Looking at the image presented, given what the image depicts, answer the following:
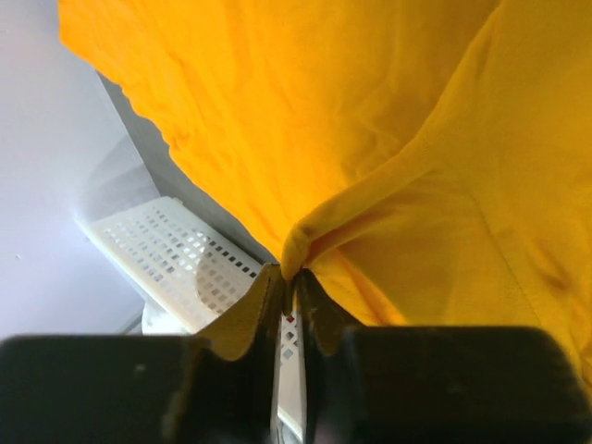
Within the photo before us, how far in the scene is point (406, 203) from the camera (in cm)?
17.8

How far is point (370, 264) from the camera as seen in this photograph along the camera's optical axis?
202 mm

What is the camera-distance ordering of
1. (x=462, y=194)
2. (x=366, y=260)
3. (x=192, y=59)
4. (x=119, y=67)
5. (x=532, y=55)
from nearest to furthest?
(x=532, y=55) < (x=462, y=194) < (x=366, y=260) < (x=192, y=59) < (x=119, y=67)

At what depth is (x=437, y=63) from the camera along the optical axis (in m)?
0.128

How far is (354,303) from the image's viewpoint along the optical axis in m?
0.211

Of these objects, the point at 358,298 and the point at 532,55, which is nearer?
the point at 532,55

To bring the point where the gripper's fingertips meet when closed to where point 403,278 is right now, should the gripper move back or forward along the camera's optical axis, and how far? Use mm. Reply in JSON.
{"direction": "forward", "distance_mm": 54}

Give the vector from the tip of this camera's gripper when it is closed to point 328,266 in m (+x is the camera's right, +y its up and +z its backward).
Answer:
(0.021, -0.005, -0.052)

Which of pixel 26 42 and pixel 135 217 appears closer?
pixel 26 42

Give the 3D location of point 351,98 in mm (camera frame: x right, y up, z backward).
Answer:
(24, 56, -163)

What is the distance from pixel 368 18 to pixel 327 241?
9.2cm

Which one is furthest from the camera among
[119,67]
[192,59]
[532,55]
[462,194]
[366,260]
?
[119,67]

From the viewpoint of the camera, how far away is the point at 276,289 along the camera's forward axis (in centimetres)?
10.8

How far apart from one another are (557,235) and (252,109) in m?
0.168

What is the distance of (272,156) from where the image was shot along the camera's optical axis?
23.8 cm

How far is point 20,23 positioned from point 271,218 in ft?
0.863

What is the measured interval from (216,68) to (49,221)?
0.312m

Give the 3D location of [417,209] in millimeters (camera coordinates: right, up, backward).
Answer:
(59, 7, -178)

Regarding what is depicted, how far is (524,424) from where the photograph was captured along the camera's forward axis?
0.029 metres

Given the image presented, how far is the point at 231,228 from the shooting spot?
1.311 ft

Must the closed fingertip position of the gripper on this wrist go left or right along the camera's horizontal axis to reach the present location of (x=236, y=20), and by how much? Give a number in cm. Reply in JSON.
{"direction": "left", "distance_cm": 2.6}

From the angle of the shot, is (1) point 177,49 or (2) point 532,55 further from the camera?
(1) point 177,49

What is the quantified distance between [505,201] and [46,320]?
541 mm

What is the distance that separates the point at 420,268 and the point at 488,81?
10.3cm

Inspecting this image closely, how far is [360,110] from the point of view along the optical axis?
16.4 cm

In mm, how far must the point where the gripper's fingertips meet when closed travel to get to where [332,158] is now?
77

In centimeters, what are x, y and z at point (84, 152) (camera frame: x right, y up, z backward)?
(-23.3, 7.9, -39.6)
